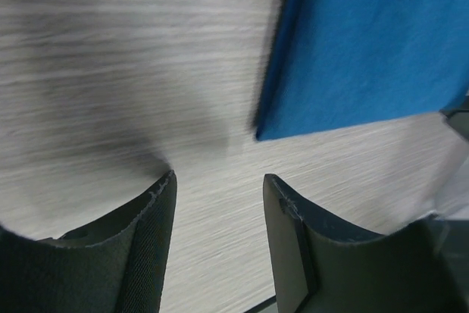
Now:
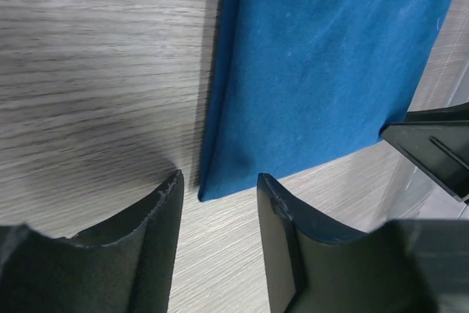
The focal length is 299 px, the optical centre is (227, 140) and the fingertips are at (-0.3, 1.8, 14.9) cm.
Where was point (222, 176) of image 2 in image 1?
[282, 116]
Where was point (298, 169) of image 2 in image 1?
[357, 121]
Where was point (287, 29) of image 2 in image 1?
out of view
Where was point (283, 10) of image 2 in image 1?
out of view
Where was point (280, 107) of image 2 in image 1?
[350, 46]
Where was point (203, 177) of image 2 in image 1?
[262, 116]
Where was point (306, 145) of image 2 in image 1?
[370, 93]
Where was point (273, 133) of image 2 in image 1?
[339, 73]
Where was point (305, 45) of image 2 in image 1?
out of view
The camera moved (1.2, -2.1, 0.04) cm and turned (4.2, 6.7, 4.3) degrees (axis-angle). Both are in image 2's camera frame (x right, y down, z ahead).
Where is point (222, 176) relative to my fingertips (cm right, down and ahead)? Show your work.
In image 1: (282, 116)
Lens distortion: small
Without the rotation = (282, 116) rotated by (-4.2, -6.7, -4.3) degrees = (245, 135)
Disparity in y = 135 - 176 = -41 px
Pixels from centre = 135 - 140 = -5 px
Depth = (focal length · move down - pixels from centre · move ahead) / disparity = (299 · (-2.1) - (-5) · 0.04) / (-41) = (-627.9 - (-0.2)) / (-41) = -627.7 / (-41) = 15.3 cm
Right of the camera = (x - centre x) · depth / focal length = (222 - 227) · 15.3 / 299 = -0.3 cm
Down from the camera = (y - centre y) · depth / focal length = (176 - 140) · 15.3 / 299 = 1.8 cm
Offset = (right, down, depth) - fingertips = (-0.3, 1.8, 15.3) - (-0.3, 1.8, 14.9) = (0.0, 0.0, 0.4) cm
Would the fingertips close on that exact spot? yes
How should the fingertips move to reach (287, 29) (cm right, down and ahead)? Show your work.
In image 1: out of view, so can't triangulate
Depth ≈ 14.1 cm
Right of the camera = (x - centre x) · depth / focal length = (287 - 227) · 14.1 / 299 = 2.8 cm
Down from the camera = (y - centre y) · depth / focal length = (29 - 140) · 14.1 / 299 = -5.2 cm
Offset = (right, down, depth) - fingertips = (2.8, -5.2, 14.1) - (-0.3, 1.8, 14.9) = (3.1, -7.0, -0.8) cm
Would the fingertips close on that exact spot? no
